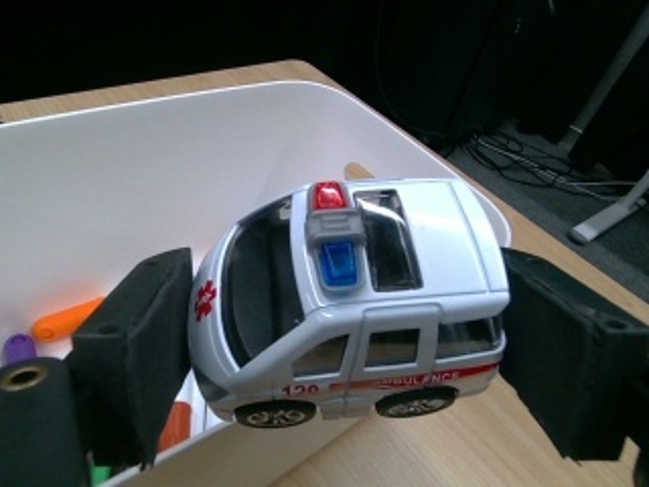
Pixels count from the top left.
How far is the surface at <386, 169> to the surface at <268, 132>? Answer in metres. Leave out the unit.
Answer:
0.084
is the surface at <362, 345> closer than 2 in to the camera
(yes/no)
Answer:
no
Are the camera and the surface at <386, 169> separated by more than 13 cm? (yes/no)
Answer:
yes
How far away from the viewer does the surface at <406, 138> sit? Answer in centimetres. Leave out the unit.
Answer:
26.3
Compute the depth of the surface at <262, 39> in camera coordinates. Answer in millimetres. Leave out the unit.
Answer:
1337
